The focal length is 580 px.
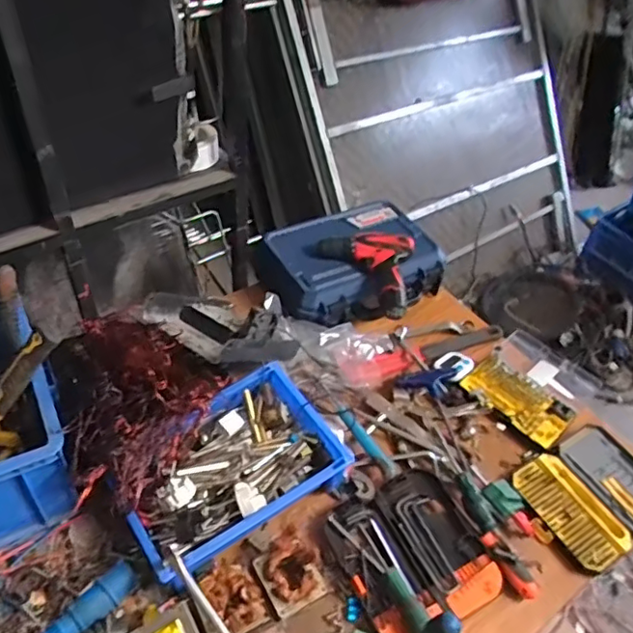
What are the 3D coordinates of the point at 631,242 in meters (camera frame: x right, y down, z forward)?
(1.380, -0.323, 2.550)

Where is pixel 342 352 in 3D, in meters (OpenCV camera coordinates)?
(0.048, 0.068, 1.097)

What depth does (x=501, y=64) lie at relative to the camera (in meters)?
2.47

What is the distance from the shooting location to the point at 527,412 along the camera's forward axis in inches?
42.35

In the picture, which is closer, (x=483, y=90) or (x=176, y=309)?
(x=176, y=309)

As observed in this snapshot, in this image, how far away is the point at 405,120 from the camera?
2.18 m

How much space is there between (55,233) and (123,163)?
0.580ft

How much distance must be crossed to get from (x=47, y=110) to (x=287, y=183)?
1254 millimetres

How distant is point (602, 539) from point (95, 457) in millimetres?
781

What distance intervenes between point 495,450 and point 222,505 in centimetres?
49.5

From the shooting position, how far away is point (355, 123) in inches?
79.59

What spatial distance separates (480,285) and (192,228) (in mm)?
1341

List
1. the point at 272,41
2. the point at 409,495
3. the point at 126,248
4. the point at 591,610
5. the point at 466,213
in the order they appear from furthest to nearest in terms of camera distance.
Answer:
1. the point at 466,213
2. the point at 272,41
3. the point at 591,610
4. the point at 126,248
5. the point at 409,495

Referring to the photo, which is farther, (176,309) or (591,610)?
(591,610)

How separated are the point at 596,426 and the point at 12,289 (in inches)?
39.48

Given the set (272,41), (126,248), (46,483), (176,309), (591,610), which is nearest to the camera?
(46,483)

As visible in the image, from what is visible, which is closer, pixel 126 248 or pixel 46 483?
pixel 46 483

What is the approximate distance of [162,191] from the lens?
45.89 inches

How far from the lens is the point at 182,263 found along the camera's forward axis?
157.3 centimetres

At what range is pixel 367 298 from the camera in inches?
45.32

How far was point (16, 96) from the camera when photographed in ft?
2.84

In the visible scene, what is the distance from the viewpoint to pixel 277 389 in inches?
37.84

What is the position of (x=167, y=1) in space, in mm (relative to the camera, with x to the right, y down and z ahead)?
(-244, -516, 953)
